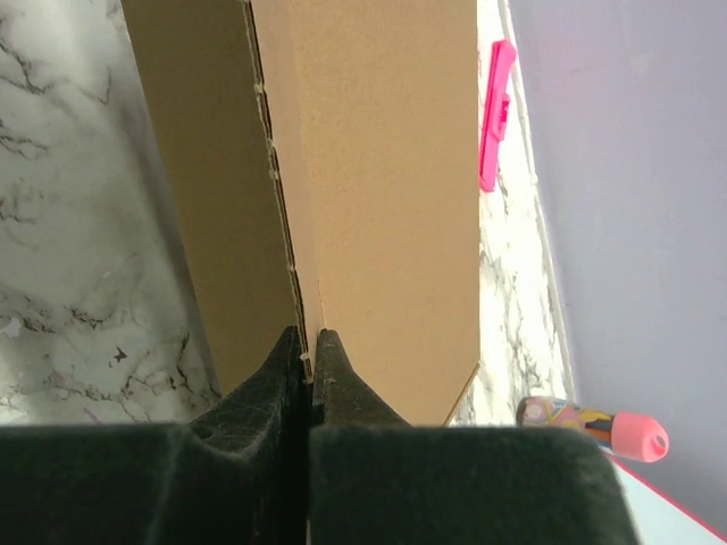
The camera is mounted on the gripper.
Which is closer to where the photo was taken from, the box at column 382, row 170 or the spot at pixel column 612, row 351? box at column 382, row 170
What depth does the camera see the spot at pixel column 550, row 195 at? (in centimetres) 62
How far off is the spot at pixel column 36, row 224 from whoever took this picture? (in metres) 0.20
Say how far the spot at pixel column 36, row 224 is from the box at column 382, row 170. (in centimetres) 15
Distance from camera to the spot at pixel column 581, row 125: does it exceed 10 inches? yep
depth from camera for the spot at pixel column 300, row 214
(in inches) 5
